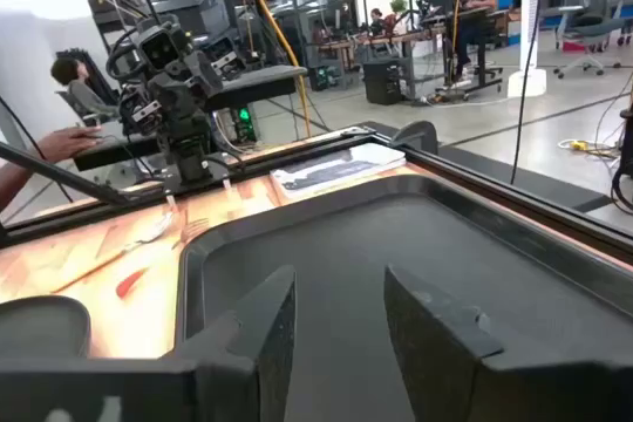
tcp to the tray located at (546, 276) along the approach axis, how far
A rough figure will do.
around 21 cm
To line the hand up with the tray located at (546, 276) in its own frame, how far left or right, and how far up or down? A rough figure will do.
right by 21 cm, down by 12 cm
